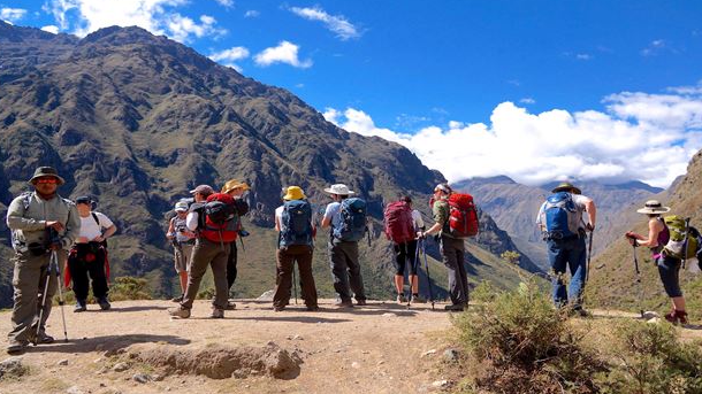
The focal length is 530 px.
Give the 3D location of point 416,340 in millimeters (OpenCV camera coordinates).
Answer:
(966, 2137, 7844)

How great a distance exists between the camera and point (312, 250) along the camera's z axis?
11054 millimetres

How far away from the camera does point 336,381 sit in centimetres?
686

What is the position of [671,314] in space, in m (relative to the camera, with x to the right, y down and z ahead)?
(5.75, 2.11, 9.45)

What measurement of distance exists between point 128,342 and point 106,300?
511cm

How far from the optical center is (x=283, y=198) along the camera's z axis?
37.9 ft

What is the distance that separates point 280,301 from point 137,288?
1299 cm

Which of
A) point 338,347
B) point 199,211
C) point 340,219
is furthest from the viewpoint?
point 340,219

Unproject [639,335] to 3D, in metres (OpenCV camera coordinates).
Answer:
(3.56, 1.72, 6.52)

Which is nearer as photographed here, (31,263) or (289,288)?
(31,263)

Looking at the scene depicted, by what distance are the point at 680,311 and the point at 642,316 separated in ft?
2.17

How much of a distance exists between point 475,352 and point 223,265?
5.25 meters

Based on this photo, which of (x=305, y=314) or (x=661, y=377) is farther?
(x=305, y=314)

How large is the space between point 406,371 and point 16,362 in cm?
518

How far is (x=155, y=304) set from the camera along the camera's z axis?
13450 mm

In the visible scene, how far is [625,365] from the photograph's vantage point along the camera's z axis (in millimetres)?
6396

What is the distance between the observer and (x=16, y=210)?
7.68m

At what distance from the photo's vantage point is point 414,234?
11928mm

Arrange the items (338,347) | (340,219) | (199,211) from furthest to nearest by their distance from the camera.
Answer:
(340,219) > (199,211) > (338,347)

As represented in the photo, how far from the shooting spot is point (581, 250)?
9.07 metres

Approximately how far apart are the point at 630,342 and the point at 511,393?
1.70 meters

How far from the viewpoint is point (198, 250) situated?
972cm

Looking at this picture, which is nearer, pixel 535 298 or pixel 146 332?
pixel 535 298
